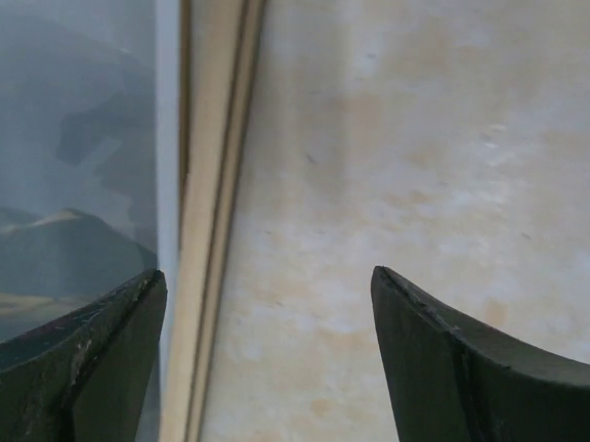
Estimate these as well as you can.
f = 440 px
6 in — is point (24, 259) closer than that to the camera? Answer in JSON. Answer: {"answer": false}
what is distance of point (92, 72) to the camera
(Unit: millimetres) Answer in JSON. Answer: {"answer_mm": 222}
